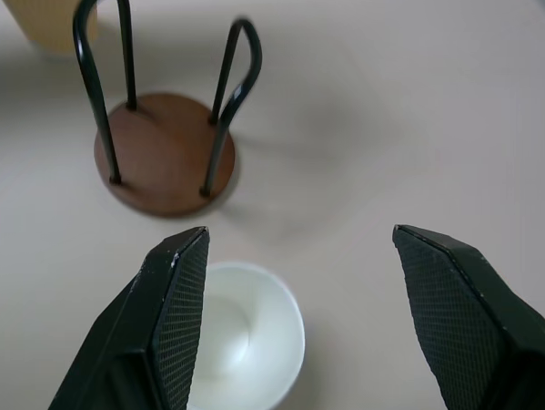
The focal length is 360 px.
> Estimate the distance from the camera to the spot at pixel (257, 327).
235 millimetres.
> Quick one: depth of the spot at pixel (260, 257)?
282 millimetres.
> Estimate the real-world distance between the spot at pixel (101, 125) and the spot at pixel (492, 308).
200 millimetres.
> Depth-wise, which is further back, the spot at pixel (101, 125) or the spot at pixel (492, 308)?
The spot at pixel (101, 125).
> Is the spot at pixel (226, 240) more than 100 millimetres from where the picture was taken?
Yep.
